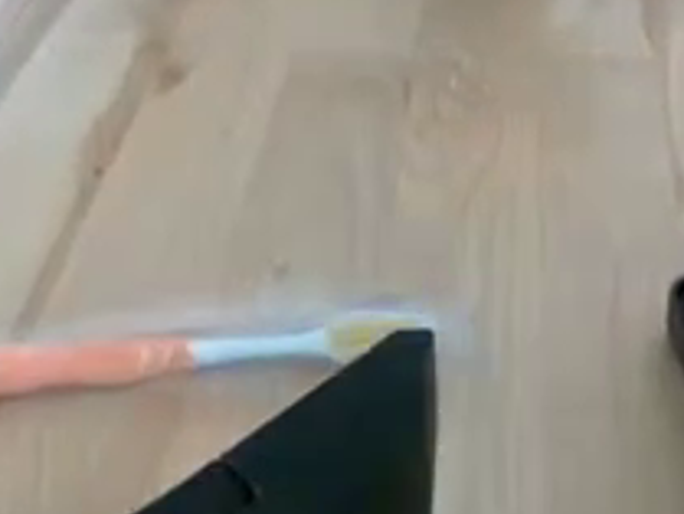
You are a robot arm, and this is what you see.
Prompt: How far away does the spot at column 535, row 463 sit from the point where this was shot (m)? Return JSON.
Response: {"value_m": 0.264}

Prompt: how far apart the spot at column 652, row 443 and the spot at column 587, row 184
Answer in m. Return JSON.
Response: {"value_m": 0.107}

Prompt: Q: distance between the spot at column 518, row 132 and the spot at column 256, row 482 (m)? Return JSON.
Response: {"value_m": 0.308}

Prompt: What's the distance between the spot at column 423, row 293 and the spot at column 675, row 139 (m)? Return JSON.
Response: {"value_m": 0.120}

Prompt: From the camera's point of view, is the spot at column 652, row 443 or the spot at column 587, row 184 farther away? Return JSON.
Response: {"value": "spot at column 587, row 184"}

